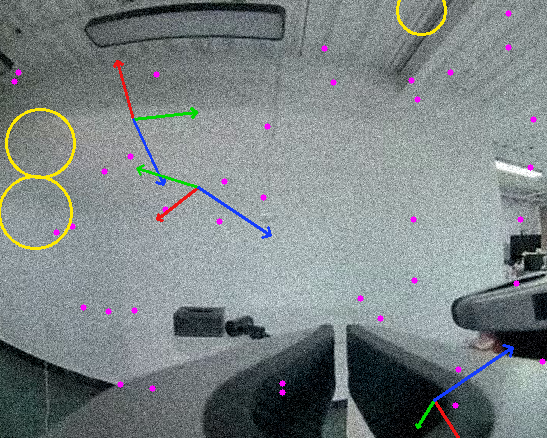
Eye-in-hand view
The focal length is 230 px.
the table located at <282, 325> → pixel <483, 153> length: 2.12m
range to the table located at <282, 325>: 1.09m
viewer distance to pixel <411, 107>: 1.51m
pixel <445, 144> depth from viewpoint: 1.46m
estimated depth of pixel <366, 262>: 1.39m
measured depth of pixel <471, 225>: 1.38m
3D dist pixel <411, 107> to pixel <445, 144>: 0.41m
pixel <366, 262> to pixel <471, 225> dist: 0.96m
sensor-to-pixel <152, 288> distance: 1.43m
